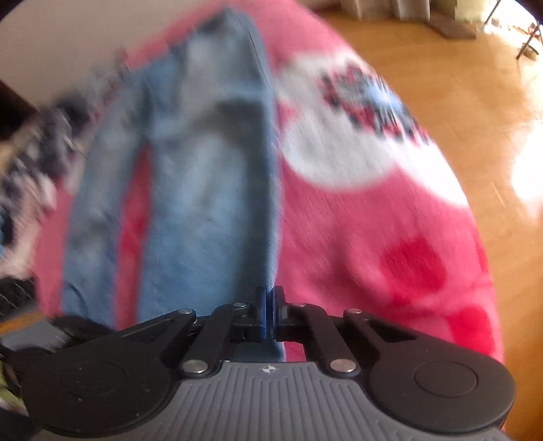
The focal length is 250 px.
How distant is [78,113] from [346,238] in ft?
2.143

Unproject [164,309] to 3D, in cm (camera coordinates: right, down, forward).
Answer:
(-9.4, 6.8, 20.7)

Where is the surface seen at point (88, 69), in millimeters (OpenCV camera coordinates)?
(-1238, -1119, 1111)

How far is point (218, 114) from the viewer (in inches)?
10.47

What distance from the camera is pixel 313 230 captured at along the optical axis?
0.647ft

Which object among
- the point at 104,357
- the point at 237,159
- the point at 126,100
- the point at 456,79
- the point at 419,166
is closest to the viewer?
the point at 104,357

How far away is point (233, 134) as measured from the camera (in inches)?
9.78

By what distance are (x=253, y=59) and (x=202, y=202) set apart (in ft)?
0.720

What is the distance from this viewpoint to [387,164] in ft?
0.631

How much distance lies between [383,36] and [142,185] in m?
1.351

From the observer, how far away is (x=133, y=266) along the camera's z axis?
252 millimetres

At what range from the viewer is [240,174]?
0.752 ft

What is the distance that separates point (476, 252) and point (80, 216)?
512 millimetres

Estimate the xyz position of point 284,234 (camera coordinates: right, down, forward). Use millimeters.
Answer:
(12, 1, 203)

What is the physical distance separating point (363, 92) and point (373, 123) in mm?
49

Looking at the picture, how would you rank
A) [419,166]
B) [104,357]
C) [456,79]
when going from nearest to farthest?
[104,357] → [419,166] → [456,79]

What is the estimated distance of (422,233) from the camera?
165 mm

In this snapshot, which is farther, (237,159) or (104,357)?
(237,159)

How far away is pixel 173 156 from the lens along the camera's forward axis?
0.273 metres

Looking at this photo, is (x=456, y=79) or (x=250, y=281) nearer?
(x=250, y=281)

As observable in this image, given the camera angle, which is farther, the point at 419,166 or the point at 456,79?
the point at 456,79

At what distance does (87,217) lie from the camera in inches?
12.61

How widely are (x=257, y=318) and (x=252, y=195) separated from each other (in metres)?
0.139
